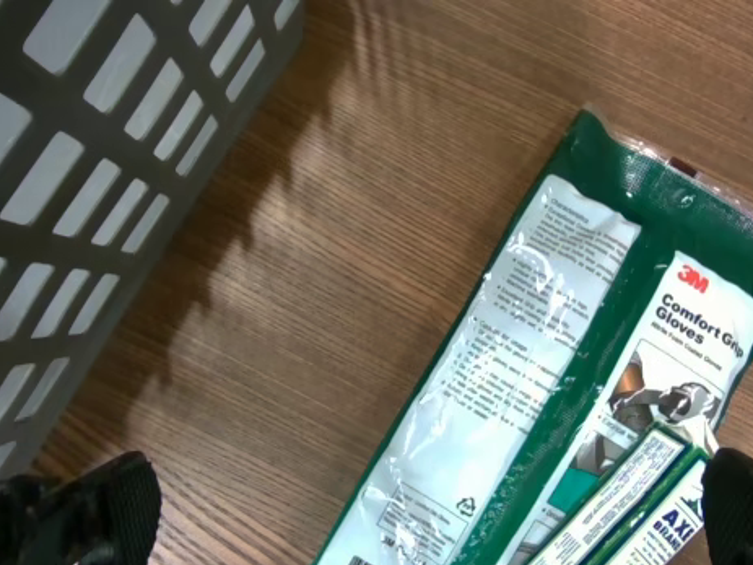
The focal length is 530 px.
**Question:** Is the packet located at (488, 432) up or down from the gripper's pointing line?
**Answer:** down

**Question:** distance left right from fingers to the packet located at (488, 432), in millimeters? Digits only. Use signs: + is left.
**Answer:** -24

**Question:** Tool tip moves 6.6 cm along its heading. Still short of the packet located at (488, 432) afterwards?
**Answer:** Yep

